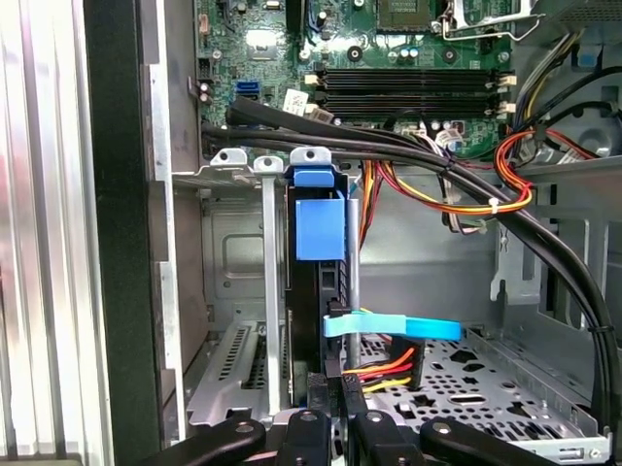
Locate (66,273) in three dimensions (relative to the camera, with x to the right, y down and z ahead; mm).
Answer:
(-204, 30, 318)

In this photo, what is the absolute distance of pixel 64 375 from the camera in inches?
12.82

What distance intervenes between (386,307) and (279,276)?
18.4cm

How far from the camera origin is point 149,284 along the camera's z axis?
5.79 inches

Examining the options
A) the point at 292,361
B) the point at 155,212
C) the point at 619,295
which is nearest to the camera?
the point at 155,212

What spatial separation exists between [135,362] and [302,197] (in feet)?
0.309

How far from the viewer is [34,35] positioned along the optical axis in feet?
0.980

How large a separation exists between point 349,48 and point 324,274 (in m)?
0.203

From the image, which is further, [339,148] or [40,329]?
[40,329]

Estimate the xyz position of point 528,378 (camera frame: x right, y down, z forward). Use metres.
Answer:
(0.135, 0.088, 0.237)

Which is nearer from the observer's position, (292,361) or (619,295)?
(292,361)

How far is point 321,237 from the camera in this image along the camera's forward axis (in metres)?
0.165

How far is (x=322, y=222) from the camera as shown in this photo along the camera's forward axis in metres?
0.164

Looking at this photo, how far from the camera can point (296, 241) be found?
164 mm

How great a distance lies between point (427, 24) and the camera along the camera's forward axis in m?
0.294

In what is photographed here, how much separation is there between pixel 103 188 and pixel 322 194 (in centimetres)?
8.6

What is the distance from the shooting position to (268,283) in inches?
6.67

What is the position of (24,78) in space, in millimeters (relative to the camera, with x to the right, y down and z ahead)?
(-227, -126, 301)

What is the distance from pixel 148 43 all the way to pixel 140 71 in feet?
0.042

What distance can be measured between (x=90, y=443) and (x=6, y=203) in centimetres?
21.7

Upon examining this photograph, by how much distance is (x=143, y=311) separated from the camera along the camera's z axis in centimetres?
14.7

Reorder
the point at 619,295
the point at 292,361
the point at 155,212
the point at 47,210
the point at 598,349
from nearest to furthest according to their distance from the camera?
the point at 155,212 → the point at 292,361 → the point at 598,349 → the point at 619,295 → the point at 47,210

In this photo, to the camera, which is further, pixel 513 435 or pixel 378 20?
pixel 378 20
